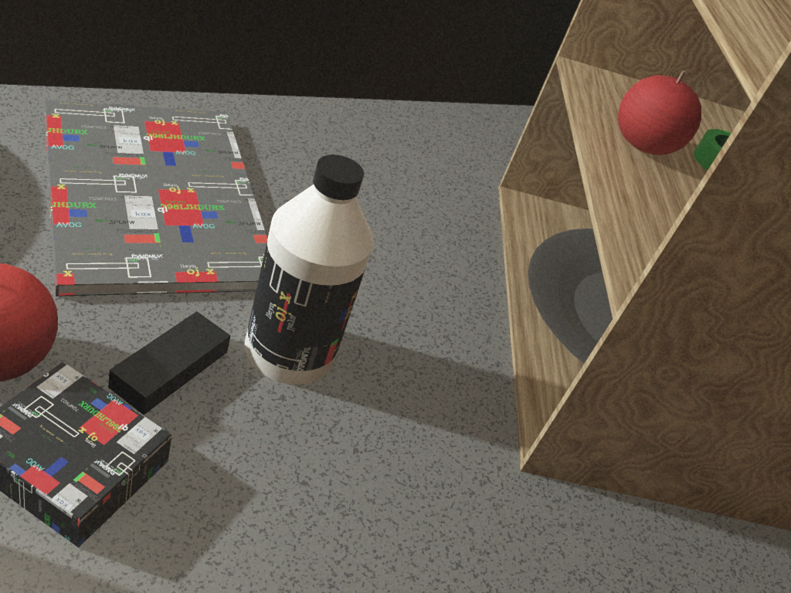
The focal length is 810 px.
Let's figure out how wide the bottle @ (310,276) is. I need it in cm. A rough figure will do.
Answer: Roughly 7 cm.
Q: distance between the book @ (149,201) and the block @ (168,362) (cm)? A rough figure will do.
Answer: Roughly 18 cm.
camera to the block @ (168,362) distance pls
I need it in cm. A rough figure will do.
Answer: Roughly 55 cm.
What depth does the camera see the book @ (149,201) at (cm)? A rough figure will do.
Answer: Roughly 67 cm.
